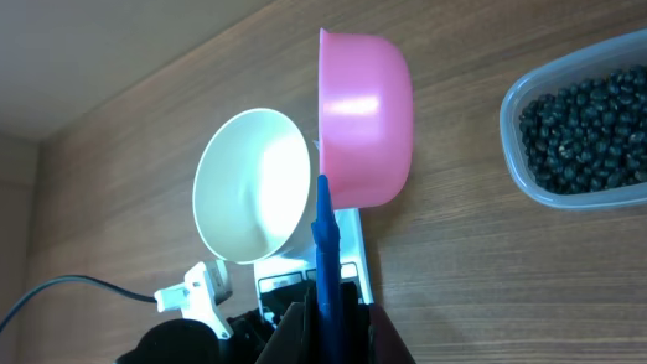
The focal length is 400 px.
distance between the spot at (72, 201) and the spot at (62, 108) (mm): 198
depth to the spot at (72, 201) (mm): 853
the spot at (397, 279) distance from lens (mm): 425
camera-nearest of the spot at (296, 87) and the spot at (438, 208): spot at (438, 208)
